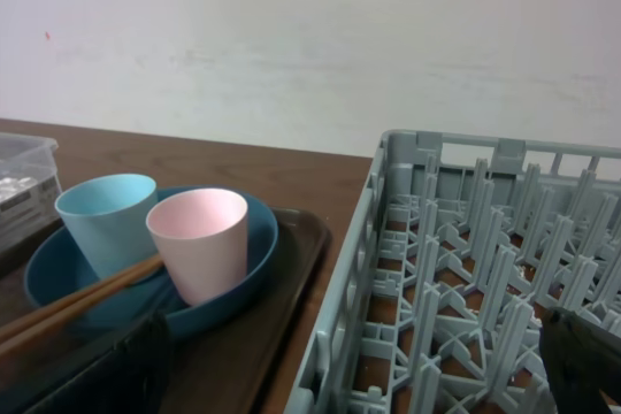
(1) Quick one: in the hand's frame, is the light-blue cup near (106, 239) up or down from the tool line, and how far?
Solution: Down by 7.7 cm
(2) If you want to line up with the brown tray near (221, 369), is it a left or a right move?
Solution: Left
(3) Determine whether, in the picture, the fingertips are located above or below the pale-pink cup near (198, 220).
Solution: Below
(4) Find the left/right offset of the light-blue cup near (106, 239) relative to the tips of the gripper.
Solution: Left by 19.5 cm
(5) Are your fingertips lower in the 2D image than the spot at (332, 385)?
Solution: No
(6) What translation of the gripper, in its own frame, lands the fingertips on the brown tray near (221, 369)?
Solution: Left by 9.4 cm, down by 15.4 cm, forward by 12.8 cm
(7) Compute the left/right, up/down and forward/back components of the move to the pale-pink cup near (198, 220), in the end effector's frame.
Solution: Left by 13.1 cm, down by 7.5 cm, forward by 21.7 cm
